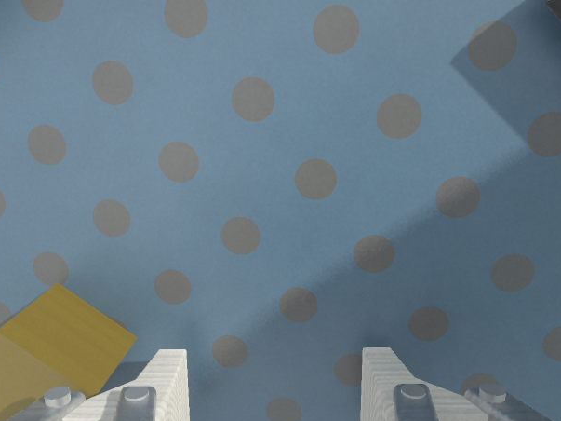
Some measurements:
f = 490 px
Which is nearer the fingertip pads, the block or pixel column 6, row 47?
The block.

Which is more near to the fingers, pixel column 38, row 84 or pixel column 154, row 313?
Pixel column 154, row 313.

